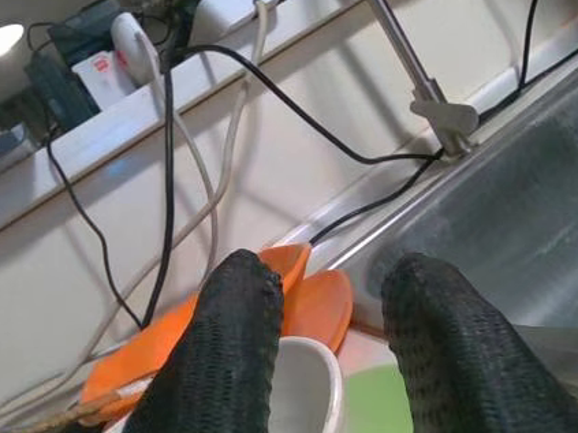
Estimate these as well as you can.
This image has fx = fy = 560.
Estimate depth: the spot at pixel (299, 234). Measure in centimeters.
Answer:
59.2 cm
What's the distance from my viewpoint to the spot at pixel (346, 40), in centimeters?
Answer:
62.4 cm
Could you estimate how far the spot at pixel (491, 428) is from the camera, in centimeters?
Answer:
6.0 cm
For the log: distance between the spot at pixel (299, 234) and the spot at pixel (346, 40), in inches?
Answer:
8.8 in
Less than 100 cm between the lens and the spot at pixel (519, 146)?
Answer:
yes
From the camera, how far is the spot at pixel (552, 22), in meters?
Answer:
0.717 m
